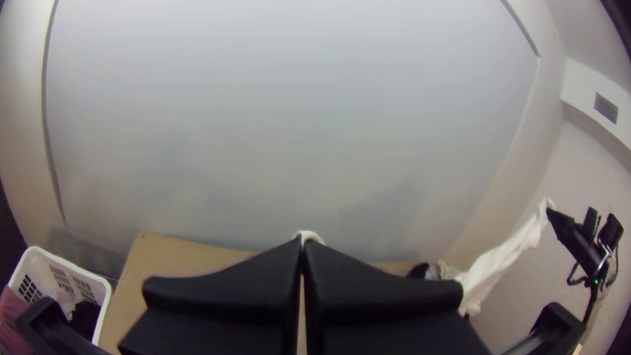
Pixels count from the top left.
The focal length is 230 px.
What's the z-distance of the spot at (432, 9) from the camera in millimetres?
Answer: 482 mm
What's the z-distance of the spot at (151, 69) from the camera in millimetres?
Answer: 398 mm
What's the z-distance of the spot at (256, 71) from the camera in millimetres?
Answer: 482 mm
